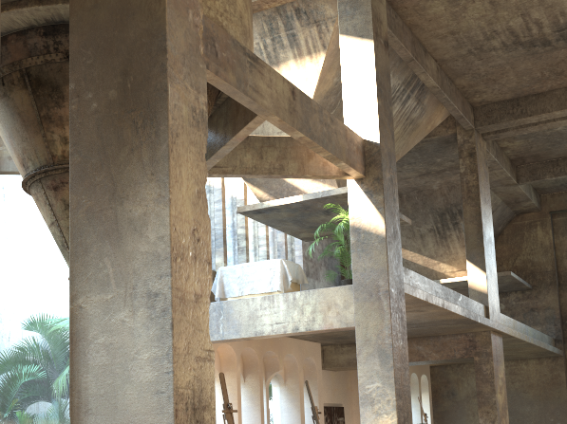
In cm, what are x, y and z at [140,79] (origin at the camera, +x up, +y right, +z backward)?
(114, -124, -734)

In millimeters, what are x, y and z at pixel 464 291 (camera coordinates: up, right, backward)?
(-2693, 6089, -28129)

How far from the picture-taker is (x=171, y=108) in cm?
717

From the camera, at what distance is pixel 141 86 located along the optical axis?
732 centimetres

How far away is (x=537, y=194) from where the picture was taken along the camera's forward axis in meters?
28.4

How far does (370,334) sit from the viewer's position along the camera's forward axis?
13.1 meters

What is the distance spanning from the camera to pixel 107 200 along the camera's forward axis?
23.7 feet

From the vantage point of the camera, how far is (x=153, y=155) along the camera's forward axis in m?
7.10

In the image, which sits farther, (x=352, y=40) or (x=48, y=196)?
(x=352, y=40)

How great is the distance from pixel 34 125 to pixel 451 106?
38.1 feet

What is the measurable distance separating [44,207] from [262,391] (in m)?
8.63

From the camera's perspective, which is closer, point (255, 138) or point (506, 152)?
point (255, 138)

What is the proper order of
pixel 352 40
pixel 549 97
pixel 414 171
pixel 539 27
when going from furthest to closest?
pixel 414 171 → pixel 549 97 → pixel 539 27 → pixel 352 40

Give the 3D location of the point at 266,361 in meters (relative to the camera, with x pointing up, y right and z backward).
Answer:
(-3.41, -0.39, -18.75)

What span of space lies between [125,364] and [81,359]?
484 mm

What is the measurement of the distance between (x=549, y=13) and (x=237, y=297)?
26.4 ft

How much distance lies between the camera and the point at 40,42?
32.3 ft

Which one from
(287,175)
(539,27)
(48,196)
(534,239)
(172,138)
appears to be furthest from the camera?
(534,239)

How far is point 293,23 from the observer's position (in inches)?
623

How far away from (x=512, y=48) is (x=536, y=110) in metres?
2.76

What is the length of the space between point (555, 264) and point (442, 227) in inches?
186

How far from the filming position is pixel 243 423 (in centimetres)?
1763

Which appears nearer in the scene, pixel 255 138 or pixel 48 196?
pixel 48 196
